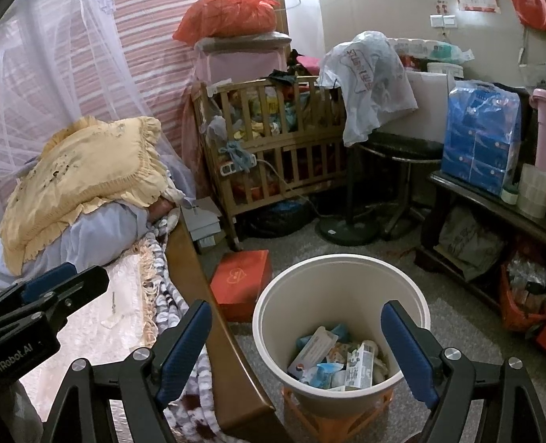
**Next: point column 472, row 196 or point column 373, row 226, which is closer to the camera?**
point column 472, row 196

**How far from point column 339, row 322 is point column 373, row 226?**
roughly 85.9cm

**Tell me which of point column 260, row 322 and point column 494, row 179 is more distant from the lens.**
point column 494, row 179

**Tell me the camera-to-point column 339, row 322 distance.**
roughly 50.3cm

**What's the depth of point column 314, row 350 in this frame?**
roughly 45.9cm

